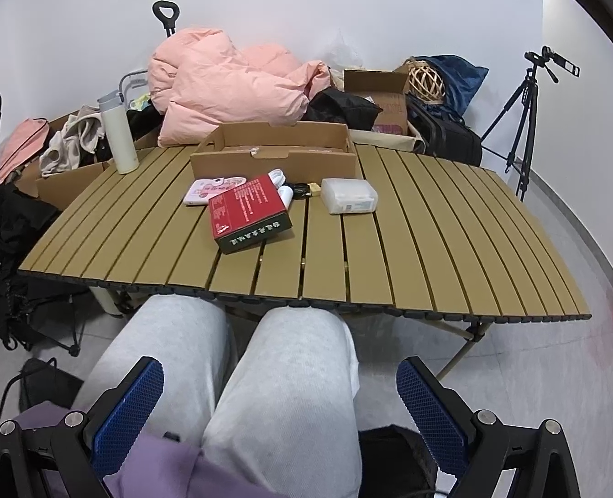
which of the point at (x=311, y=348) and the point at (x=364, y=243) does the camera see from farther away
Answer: The more distant is the point at (x=364, y=243).
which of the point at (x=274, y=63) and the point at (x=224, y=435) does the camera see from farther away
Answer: The more distant is the point at (x=274, y=63).
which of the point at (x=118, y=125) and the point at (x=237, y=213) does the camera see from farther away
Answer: The more distant is the point at (x=118, y=125).
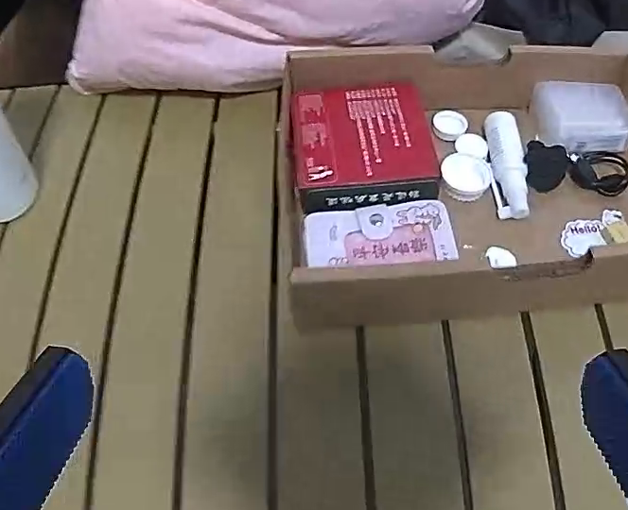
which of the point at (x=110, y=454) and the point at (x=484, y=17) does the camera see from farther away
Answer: The more distant is the point at (x=484, y=17).
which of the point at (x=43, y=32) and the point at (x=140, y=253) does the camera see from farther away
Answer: The more distant is the point at (x=43, y=32).
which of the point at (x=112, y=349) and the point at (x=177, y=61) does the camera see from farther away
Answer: The more distant is the point at (x=177, y=61).
